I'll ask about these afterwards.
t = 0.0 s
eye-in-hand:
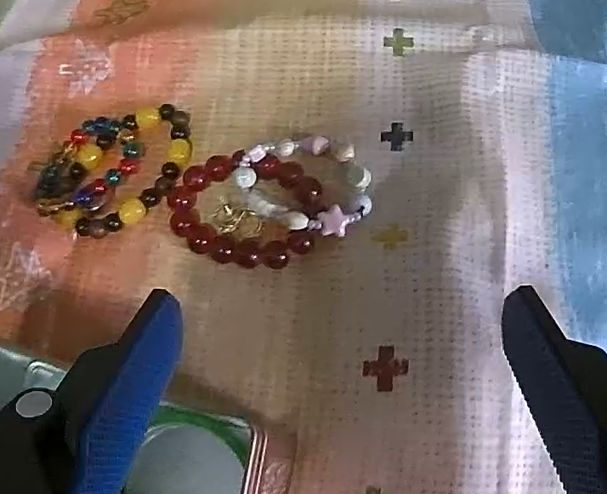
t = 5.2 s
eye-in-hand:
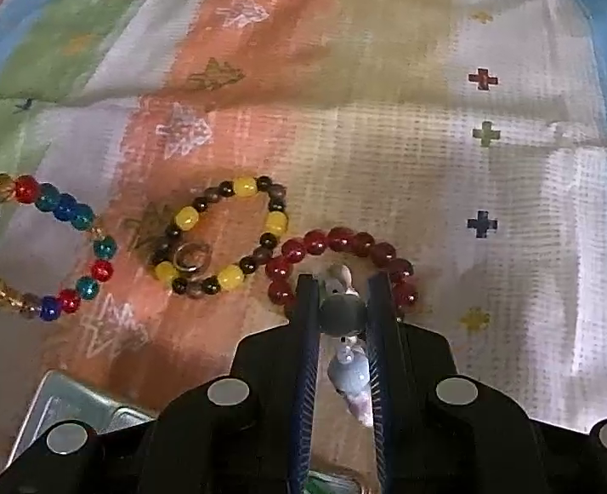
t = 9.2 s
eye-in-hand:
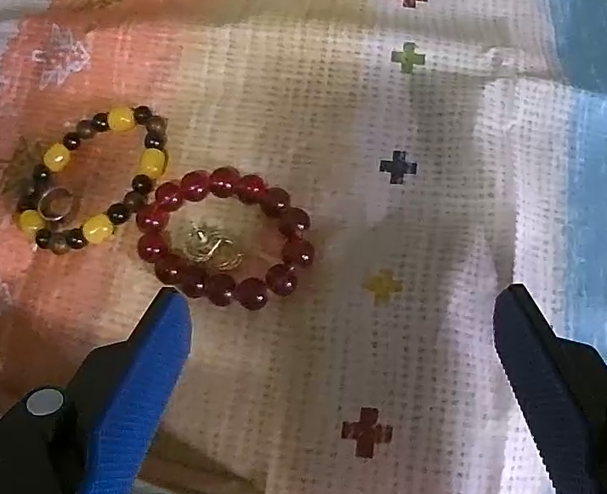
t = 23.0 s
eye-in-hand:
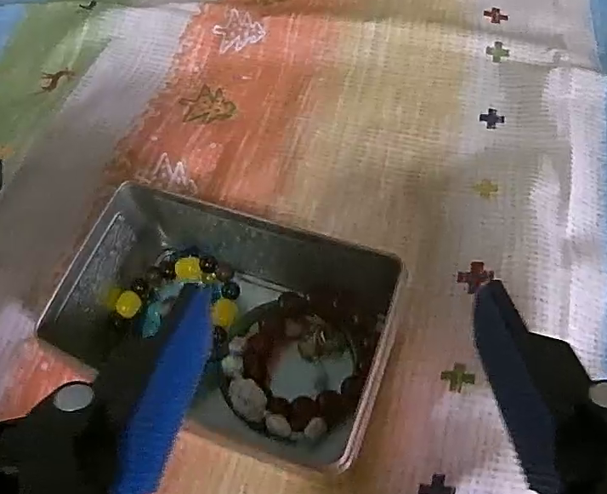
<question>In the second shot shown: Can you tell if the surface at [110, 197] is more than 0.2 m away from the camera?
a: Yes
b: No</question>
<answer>a</answer>
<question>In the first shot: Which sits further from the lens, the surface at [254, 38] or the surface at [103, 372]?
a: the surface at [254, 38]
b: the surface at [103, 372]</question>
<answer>a</answer>
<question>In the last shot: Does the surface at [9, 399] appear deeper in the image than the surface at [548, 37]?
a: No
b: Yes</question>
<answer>a</answer>
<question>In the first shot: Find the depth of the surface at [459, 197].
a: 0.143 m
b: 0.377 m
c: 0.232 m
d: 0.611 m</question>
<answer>c</answer>
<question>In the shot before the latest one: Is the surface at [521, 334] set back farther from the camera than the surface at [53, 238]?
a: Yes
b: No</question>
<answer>b</answer>
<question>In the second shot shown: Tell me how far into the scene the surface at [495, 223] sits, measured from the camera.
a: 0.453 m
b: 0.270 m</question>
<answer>b</answer>
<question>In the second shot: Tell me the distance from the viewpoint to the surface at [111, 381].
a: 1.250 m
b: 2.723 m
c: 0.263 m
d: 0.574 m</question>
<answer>c</answer>
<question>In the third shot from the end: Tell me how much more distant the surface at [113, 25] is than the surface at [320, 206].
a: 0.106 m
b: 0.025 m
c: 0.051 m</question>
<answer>a</answer>
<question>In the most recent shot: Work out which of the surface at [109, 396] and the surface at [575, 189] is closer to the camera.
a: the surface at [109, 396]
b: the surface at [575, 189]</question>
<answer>a</answer>
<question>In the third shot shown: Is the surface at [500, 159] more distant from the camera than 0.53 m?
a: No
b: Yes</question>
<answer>a</answer>
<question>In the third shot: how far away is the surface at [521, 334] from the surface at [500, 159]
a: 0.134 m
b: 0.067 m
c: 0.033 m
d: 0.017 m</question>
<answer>a</answer>
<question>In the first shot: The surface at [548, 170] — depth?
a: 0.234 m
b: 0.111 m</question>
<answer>a</answer>
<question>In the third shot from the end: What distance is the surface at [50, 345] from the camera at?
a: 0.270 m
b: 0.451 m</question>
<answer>a</answer>
